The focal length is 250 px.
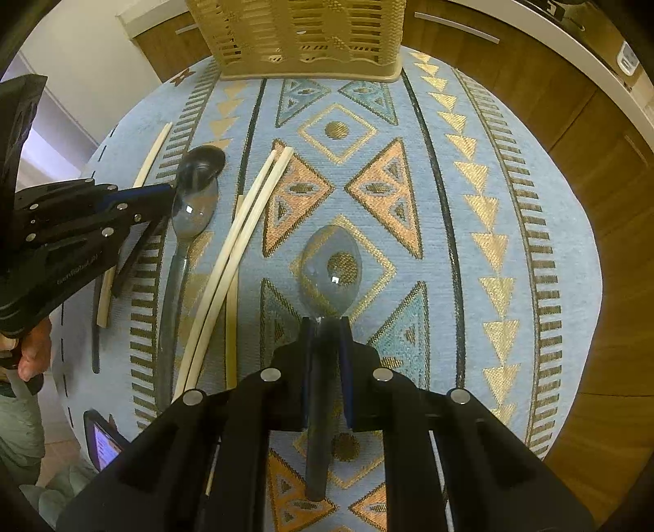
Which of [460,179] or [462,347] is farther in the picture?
[460,179]

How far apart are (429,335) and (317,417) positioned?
2.93 inches

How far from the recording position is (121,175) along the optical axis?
0.604 ft

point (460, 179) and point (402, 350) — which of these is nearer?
point (402, 350)

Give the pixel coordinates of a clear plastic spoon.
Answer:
(330, 270)

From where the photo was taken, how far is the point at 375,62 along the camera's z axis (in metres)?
0.158

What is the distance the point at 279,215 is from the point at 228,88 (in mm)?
172

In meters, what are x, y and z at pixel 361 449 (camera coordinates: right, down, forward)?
(0.020, 0.102, 0.113)

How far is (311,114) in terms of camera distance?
17.1cm

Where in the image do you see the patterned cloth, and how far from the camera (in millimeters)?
(409, 164), 152 millimeters

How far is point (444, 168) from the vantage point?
149 mm

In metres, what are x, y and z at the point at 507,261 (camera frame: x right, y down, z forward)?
(0.116, -0.004, 0.130)

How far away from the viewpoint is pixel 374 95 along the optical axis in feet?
0.563

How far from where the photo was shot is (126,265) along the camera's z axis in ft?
0.492

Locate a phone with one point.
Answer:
(102, 442)

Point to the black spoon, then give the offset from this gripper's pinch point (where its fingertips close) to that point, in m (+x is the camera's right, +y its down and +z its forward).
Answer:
(202, 164), offset (-0.085, -0.106, 0.018)

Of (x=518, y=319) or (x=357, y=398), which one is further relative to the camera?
(x=518, y=319)

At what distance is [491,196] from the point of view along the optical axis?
142 mm

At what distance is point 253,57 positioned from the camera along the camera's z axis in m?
0.169

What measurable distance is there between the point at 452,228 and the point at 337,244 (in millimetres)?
72

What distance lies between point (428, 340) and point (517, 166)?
156 mm
